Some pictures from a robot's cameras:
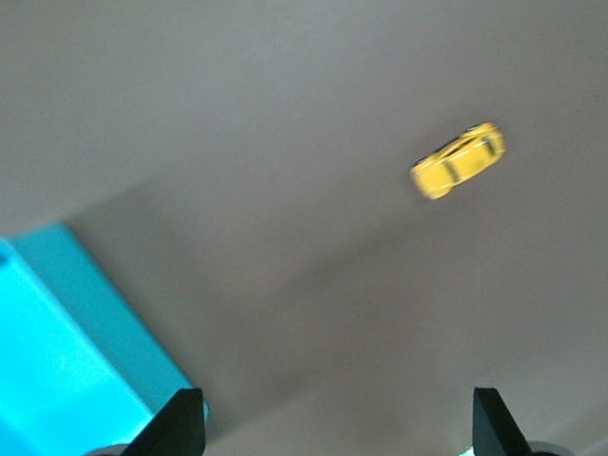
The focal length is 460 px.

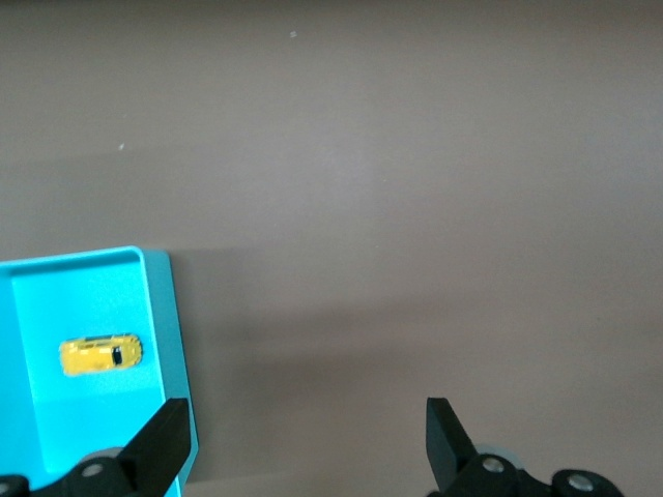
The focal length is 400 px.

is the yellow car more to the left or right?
left
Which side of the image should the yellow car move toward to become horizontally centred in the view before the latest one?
left
